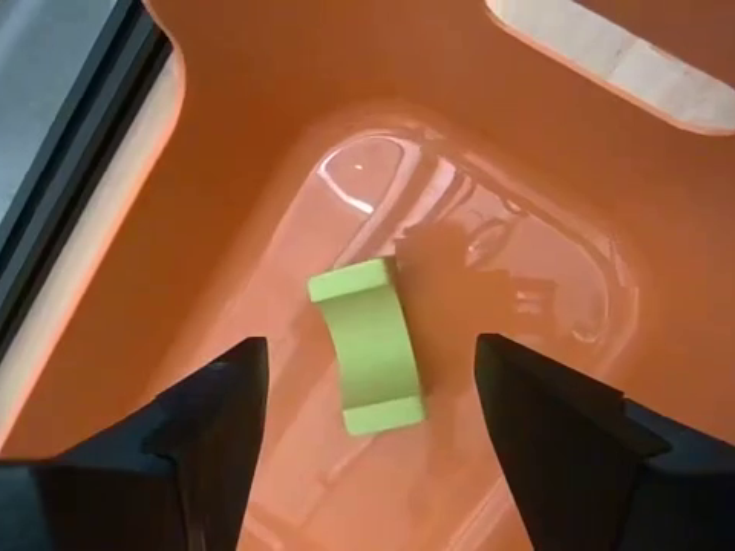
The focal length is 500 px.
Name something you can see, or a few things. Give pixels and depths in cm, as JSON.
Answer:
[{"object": "light green arch block", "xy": [368, 345], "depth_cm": 18.6}]

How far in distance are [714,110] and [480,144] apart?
0.276 ft

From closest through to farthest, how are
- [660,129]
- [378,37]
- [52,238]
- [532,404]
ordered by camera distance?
[532,404]
[660,129]
[378,37]
[52,238]

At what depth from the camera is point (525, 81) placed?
136mm

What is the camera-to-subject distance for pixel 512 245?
0.640ft

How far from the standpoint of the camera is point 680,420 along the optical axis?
0.522 feet

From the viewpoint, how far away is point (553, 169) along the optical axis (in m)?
0.177

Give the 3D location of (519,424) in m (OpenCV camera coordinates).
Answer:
(0.026, 0.026, 0.088)

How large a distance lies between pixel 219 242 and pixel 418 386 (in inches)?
3.68

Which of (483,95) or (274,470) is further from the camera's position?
(274,470)

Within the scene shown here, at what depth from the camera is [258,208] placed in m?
0.198

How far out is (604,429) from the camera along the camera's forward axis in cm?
6.7

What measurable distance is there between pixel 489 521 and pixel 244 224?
0.157m

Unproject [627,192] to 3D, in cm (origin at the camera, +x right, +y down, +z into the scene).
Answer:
(7.9, -2.5, 15.8)

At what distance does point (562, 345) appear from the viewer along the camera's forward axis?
196 mm

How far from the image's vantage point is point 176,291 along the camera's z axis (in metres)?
0.184

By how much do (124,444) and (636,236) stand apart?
17.5 centimetres

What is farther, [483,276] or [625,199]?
[483,276]
